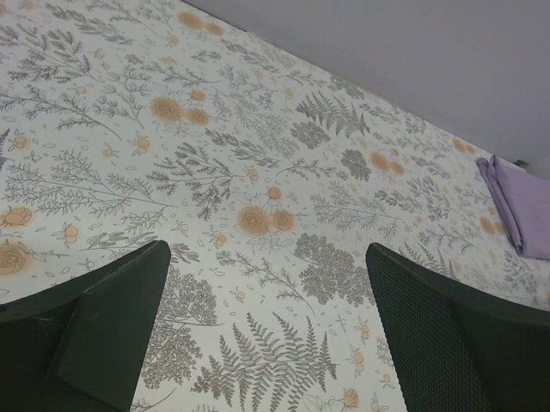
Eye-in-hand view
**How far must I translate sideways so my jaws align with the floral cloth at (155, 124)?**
Left 14 cm

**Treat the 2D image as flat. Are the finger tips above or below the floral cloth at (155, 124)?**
Below

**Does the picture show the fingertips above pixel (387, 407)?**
Yes

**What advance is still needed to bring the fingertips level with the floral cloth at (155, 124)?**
26 cm

